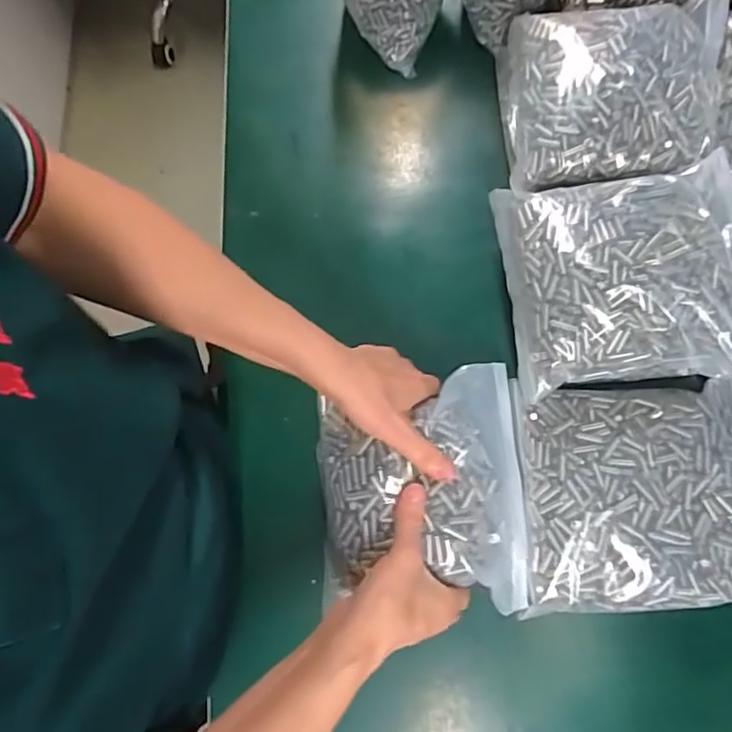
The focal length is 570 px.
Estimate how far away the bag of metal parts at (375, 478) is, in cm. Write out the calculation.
Edge pixels: (499, 363), (500, 613)
Physical size ≈ 19.5 cm
Size in pixels = sqrt((500 - 499)^2 + (613 - 363)^2) = 250 px
Depth = focal length * physical size / size in pixels = 570 * 19.5 / 250 = 44.5 cm
